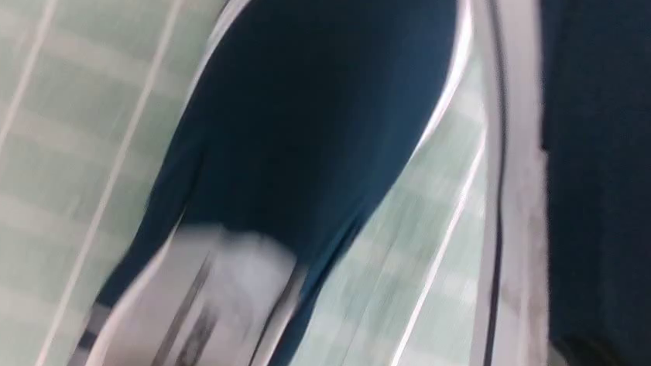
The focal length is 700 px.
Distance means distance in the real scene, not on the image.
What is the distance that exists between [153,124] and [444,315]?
0.15m

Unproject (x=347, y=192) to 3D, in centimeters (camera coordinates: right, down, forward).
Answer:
(0.9, 0.4, 28.2)

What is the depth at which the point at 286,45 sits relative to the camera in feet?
0.91

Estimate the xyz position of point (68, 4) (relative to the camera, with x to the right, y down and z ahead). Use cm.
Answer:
(-10.6, -7.4, 29.4)

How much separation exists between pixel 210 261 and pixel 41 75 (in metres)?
0.11

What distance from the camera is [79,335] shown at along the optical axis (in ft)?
0.97

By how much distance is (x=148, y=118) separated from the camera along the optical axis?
0.30 meters

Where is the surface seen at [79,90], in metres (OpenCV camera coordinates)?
(-0.103, -0.038, 0.294)

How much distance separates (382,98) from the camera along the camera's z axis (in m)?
0.28

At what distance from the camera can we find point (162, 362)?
0.28m

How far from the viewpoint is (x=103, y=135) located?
0.967 ft

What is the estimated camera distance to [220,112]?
0.28m

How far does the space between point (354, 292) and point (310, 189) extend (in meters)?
0.06

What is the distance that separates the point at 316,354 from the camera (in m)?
0.30

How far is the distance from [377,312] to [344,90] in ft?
0.32

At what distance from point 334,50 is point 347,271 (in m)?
0.10

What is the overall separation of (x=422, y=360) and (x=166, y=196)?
0.435 ft

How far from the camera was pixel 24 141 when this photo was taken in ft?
0.96
